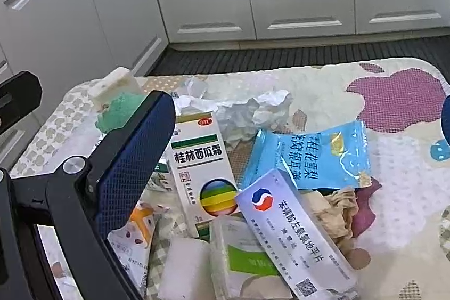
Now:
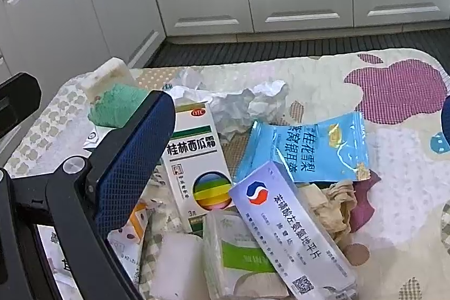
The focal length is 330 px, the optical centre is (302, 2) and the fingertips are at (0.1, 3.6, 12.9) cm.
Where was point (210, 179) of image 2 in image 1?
[216, 186]
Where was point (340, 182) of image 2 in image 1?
[342, 189]
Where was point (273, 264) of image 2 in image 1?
[278, 268]
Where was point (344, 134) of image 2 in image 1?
[346, 142]
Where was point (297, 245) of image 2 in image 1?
[301, 250]
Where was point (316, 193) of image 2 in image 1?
[318, 199]
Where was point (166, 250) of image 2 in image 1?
[173, 254]
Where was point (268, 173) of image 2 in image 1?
[272, 181]
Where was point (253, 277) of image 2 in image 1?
[258, 280]
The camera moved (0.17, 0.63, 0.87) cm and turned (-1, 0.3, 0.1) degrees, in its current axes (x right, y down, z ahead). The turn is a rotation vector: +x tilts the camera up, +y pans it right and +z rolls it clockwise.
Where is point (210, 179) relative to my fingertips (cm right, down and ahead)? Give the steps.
Match in image 1: (216, 186)
Lens distortion: too large to triangulate
Depth ≈ 23.0 cm
Right of the camera ≈ -7.4 cm
Down from the camera ≈ 14.2 cm
From the fingertips = (right, down, depth) − fingertips = (-7.4, 14.2, 23.0) − (0.1, 3.6, 12.9) = (-7.5, 10.6, 10.1) cm
Between the fingers? no
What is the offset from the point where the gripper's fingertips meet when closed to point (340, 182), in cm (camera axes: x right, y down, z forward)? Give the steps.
Match in image 1: (342, 189)
Lens distortion: too large to triangulate
Depth ≈ 23.3 cm
Right of the camera ≈ 3.0 cm
Down from the camera ≈ 14.3 cm
From the fingertips = (right, down, depth) − fingertips = (3.0, 14.3, 23.3) − (0.1, 3.6, 12.9) = (2.9, 10.7, 10.4) cm
Between the fingers? no
